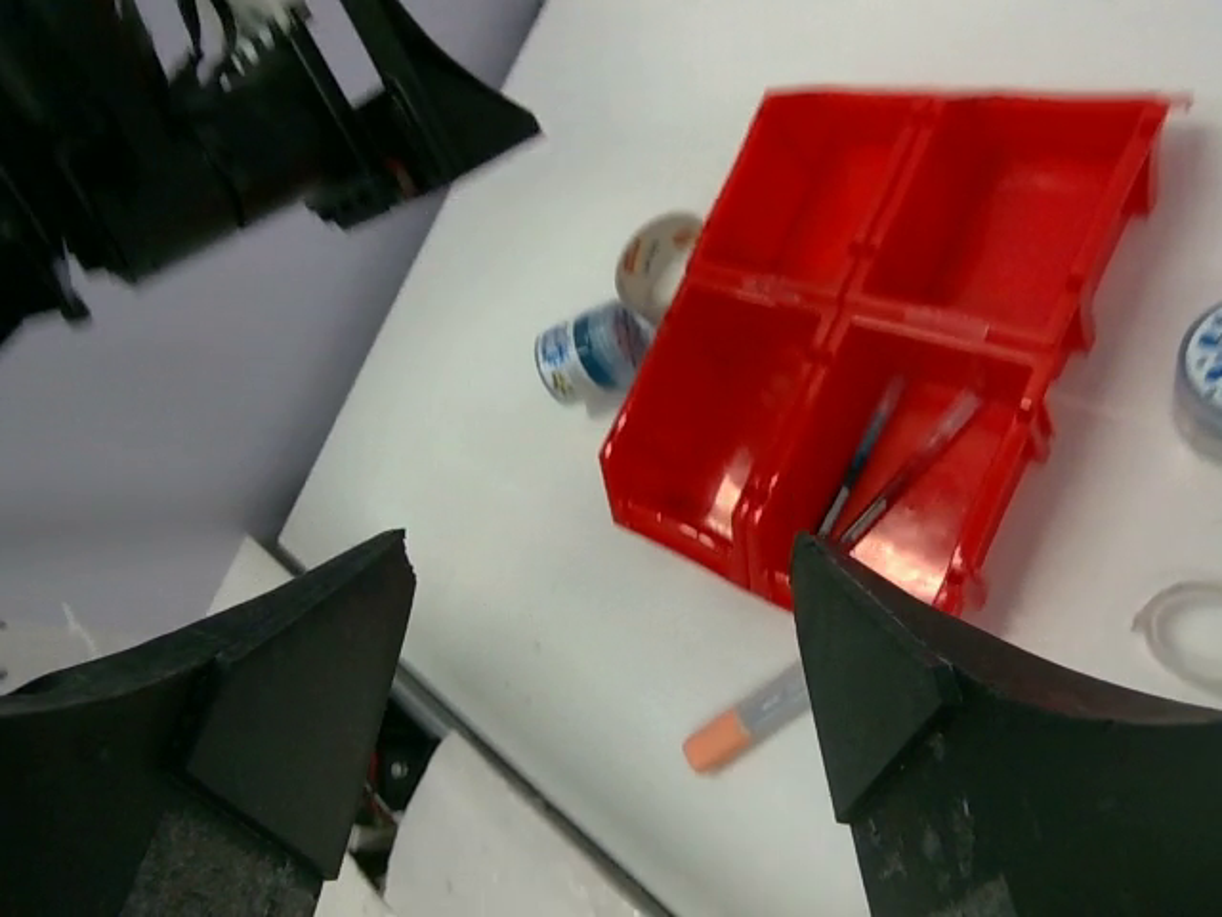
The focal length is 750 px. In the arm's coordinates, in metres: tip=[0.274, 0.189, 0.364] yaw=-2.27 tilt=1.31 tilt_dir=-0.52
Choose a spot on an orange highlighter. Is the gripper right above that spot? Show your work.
Orange highlighter: at (778, 702)
Going straight down, the gripper lands at: (961, 687)
Offset right in the picture ~ -0.106 m
Offset up in the picture ~ -0.004 m
Picture right, in the arm's axes = (cos(yaw), sin(yaw)) = (cos(-2.27), sin(-2.27)) = (-0.644, -0.765)
Picture up, in the arm's axes = (-sin(yaw), cos(yaw)) = (0.765, -0.644)
Move = offset right * picture right + offset up * picture up = -0.106 * (-0.644, -0.765) + (-0.004) * (0.765, -0.644) = (0.065, 0.084) m
Target = tip + move = (0.274, 0.189) + (0.065, 0.084) = (0.339, 0.273) m
Length of the move = sqrt(0.065**2 + 0.084**2) = 0.106 m
Lined up (within 0.02 m)? 0.106 >= 0.02, so no
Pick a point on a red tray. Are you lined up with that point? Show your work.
Red tray: at (923, 239)
Going straight down, the gripper lands at: (961, 687)
Offset right in the picture ~ 0.027 m (measured in the arm's xy plane; from this camera angle, the point appears left of the landing spot)
Offset up in the picture ~ 0.262 m
Picture right, in the arm's axes = (cos(yaw), sin(yaw)) = (cos(-2.27), sin(-2.27)) = (-0.644, -0.765)
Picture up, in the arm's axes = (-sin(yaw), cos(yaw)) = (0.765, -0.644)
Move = offset right * picture right + offset up * picture up = 0.027 * (-0.644, -0.765) + 0.262 * (0.765, -0.644) = (0.183, -0.189) m
Target = tip + move = (0.274, 0.189) + (0.183, -0.189) = (0.457, 0.000) m
Length of the move = sqrt(0.183**2 + (-0.189)**2) = 0.263 m
Lined up (within 0.02 m)? 0.263 >= 0.02, so no
